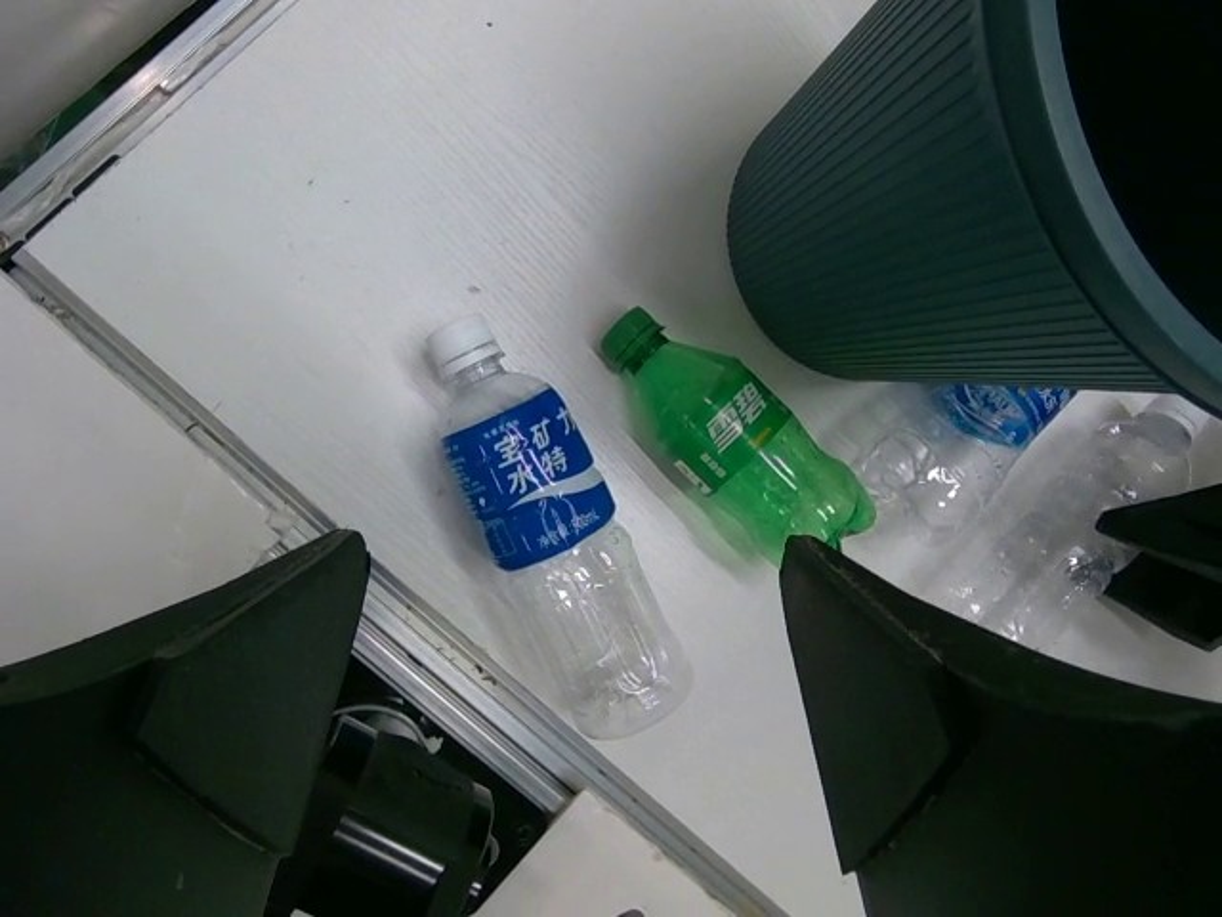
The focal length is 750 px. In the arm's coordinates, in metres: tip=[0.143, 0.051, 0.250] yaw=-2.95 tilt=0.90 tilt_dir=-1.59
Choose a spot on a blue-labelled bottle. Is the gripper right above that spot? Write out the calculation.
Blue-labelled bottle: pixel (537, 495)
Where the gripper would land: (478, 495)
Offset right in the image ~ 0.025 m
Offset up in the image ~ 0.000 m
Image right, in the arm's axes = (cos(yaw), sin(yaw)) = (cos(-2.95), sin(-2.95)) = (-0.982, -0.190)
Image up, in the arm's axes = (-sin(yaw), cos(yaw)) = (0.190, -0.982)
Move = offset right * image right + offset up * image up = 0.025 * (-0.982, -0.190) + 0.000 * (0.190, -0.982) = (-0.025, -0.005) m
Target = tip + move = (0.143, 0.051) + (-0.025, -0.005) = (0.118, 0.046) m
Length of the move = sqrt((-0.025)**2 + (-0.005)**2) = 0.025 m
Lined up (within 0.02 m)? 0.025 >= 0.02, so no
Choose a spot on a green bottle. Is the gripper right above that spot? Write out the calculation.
Green bottle: pixel (749, 459)
Where the gripper would land: (478, 495)
Offset right in the image ~ 0.128 m
Offset up in the image ~ 0.017 m
Image right, in the arm's axes = (cos(yaw), sin(yaw)) = (cos(-2.95), sin(-2.95)) = (-0.982, -0.190)
Image up, in the arm's axes = (-sin(yaw), cos(yaw)) = (0.190, -0.982)
Move = offset right * image right + offset up * image up = 0.128 * (-0.982, -0.190) + 0.017 * (0.190, -0.982) = (-0.122, -0.041) m
Target = tip + move = (0.143, 0.051) + (-0.122, -0.041) = (0.021, 0.010) m
Length of the move = sqrt((-0.122)**2 + (-0.041)**2) = 0.129 m
Lined up (within 0.02 m)? 0.129 >= 0.02, so no
